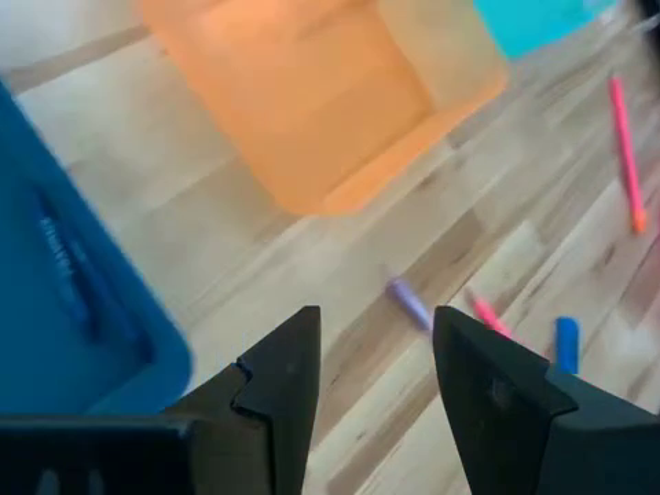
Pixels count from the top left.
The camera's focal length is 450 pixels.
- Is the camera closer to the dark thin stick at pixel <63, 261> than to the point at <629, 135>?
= Yes.
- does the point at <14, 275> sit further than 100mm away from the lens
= Yes.
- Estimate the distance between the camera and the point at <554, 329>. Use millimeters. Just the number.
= 397
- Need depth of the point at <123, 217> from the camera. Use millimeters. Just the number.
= 259
